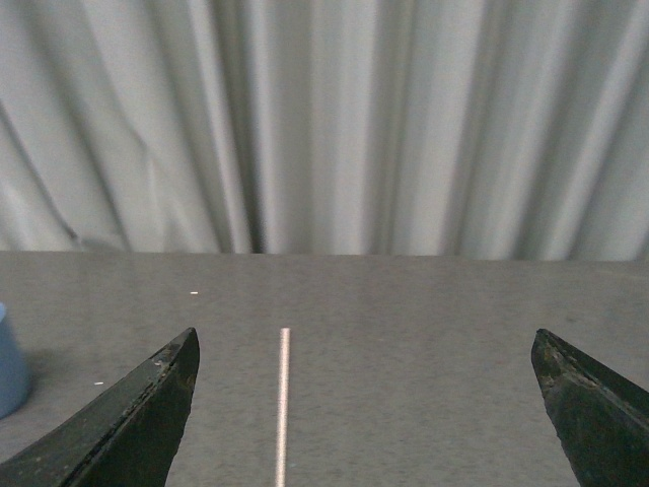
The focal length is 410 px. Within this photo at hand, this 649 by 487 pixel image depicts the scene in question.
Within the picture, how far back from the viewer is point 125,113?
0.546 meters

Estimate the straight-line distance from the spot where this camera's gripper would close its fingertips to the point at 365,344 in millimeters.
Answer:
410

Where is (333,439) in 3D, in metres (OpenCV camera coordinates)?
(0.008, 0.184, 0.386)

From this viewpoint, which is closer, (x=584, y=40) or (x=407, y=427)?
(x=407, y=427)

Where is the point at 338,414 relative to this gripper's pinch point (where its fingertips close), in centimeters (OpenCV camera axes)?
(0.6, 14.7, 31.0)

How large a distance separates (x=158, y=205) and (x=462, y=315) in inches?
19.13

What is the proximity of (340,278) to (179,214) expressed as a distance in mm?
277

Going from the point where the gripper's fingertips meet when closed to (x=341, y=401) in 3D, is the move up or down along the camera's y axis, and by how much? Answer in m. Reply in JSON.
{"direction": "down", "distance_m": 0.139}

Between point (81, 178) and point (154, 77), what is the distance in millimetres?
198

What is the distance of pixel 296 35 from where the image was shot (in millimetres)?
544

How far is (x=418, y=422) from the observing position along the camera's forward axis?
15.89 inches

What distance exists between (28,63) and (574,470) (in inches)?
25.83

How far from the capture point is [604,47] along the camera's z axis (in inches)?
21.37

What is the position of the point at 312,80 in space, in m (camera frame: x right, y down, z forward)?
(-0.018, -0.245, 0.589)

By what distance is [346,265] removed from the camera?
651 millimetres

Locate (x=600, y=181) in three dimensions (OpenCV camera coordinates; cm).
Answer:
(44.6, -10.9, 64.6)

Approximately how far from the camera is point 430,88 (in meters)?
0.575

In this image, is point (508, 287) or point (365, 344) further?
point (508, 287)

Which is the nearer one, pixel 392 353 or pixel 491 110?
pixel 392 353

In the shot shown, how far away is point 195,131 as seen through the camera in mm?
595

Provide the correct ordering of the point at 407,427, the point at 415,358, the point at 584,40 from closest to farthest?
1. the point at 407,427
2. the point at 415,358
3. the point at 584,40

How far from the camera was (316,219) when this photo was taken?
709mm

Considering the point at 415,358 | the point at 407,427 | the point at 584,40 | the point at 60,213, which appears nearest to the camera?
the point at 407,427

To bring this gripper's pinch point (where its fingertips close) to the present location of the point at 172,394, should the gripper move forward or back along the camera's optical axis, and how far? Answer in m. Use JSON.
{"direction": "back", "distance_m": 0.018}

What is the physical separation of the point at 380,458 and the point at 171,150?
0.476 m

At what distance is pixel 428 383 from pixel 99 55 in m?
0.592

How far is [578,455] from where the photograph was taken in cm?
8.2
